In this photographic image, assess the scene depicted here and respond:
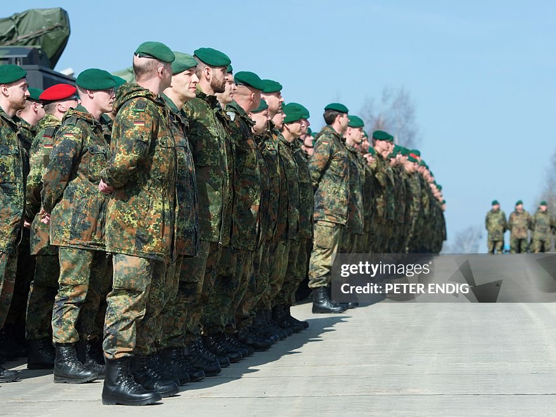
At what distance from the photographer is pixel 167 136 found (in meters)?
6.39

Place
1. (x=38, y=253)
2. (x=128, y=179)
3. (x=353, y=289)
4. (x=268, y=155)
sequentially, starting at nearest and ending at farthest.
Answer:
(x=128, y=179), (x=38, y=253), (x=268, y=155), (x=353, y=289)

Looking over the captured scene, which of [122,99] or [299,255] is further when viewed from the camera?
[299,255]

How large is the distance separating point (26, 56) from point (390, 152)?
6.65 m

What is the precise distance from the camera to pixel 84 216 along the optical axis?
7.18 m

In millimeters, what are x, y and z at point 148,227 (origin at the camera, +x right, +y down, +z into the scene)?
(-765, 112, 6204)

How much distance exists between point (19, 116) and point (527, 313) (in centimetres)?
643

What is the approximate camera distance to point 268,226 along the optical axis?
29.9 feet

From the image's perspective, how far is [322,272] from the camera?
1242 cm

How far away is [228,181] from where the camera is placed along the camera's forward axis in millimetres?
7770

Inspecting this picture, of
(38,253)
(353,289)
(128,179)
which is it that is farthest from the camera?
(353,289)

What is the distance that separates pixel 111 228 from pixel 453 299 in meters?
9.27

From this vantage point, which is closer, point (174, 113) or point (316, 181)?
point (174, 113)

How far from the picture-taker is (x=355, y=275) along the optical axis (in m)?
15.2

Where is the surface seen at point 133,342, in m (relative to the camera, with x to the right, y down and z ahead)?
(-0.85, 0.79, 6.18)

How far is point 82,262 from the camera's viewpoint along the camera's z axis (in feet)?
23.6

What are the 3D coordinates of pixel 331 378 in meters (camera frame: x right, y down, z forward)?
(0.37, 1.17, 7.28)

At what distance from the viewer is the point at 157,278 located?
21.0 feet

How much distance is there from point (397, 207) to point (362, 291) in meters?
4.20

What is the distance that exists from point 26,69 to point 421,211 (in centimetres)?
1356

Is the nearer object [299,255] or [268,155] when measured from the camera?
[268,155]

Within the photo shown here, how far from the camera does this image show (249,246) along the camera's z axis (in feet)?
27.1

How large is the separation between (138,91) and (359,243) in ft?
29.0
